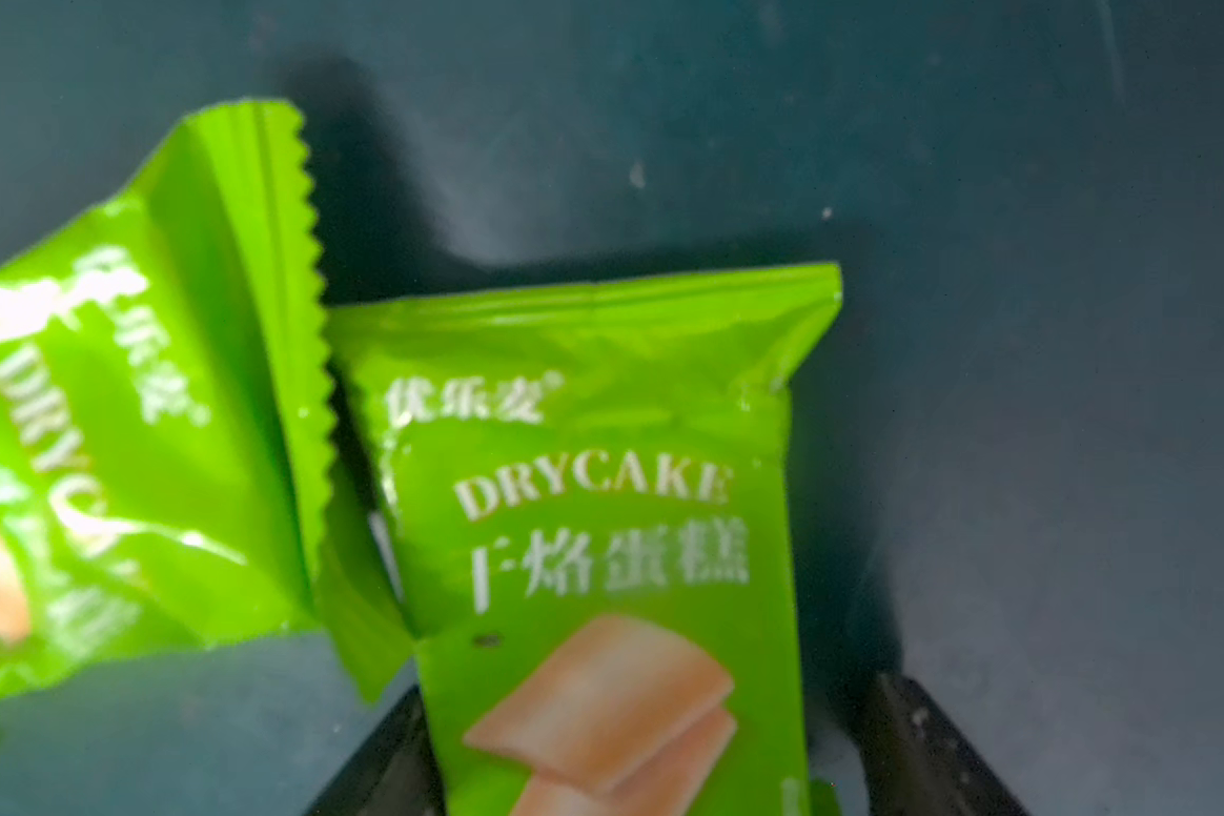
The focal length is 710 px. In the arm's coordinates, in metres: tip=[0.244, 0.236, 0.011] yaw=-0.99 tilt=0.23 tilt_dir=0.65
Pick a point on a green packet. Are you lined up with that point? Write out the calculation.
Green packet: pixel (571, 419)
Spot straight below the gripper: (643, 732)
Offset right in the image ≈ -0.008 m
Offset up in the image ≈ 0.046 m
Image right, in the arm's axes = (cos(yaw), sin(yaw)) = (cos(-0.99), sin(-0.99)) = (0.549, -0.836)
Image up, in the arm's axes = (-sin(yaw), cos(yaw)) = (0.836, 0.549)
Move = offset right × image right + offset up × image up = -0.008 × (0.549, -0.836) + 0.046 × (0.836, 0.549) = (0.034, 0.032) m
Target = tip + move = (0.244, 0.236) + (0.034, 0.032) = (0.278, 0.268) m
Length of the move = √(0.034² + 0.032²) = 0.047 m
Lined up (within 0.02 m)? 0.047 ≥ 0.02, so no
